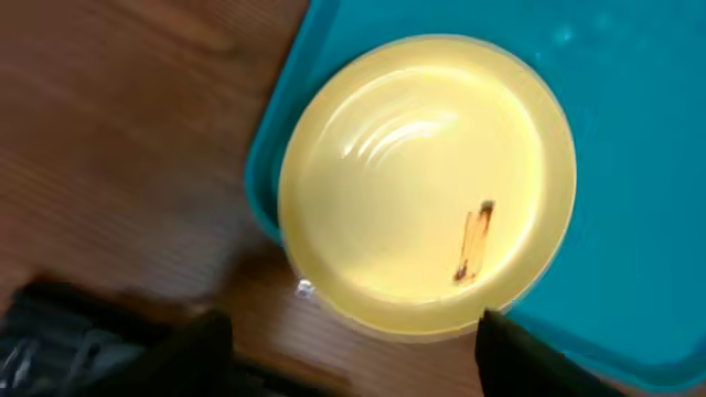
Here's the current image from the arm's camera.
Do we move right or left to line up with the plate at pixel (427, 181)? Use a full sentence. With the gripper as reference, the plate at pixel (427, 181) sits to the right.
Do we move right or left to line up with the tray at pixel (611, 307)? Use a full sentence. With the gripper as reference, the tray at pixel (611, 307) sits to the right.
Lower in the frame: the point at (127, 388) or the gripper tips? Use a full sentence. The point at (127, 388) is lower in the frame.
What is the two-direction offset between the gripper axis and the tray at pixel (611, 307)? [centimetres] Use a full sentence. The in-plane displacement from the gripper axis to the tray at pixel (611, 307) amounts to 20.5 centimetres right and 13.0 centimetres down.
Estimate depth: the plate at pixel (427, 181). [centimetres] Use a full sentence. The estimated depth of the plate at pixel (427, 181) from the camera is 23.1 centimetres.
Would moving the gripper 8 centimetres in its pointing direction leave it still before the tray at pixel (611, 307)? yes
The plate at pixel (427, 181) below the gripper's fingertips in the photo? No.
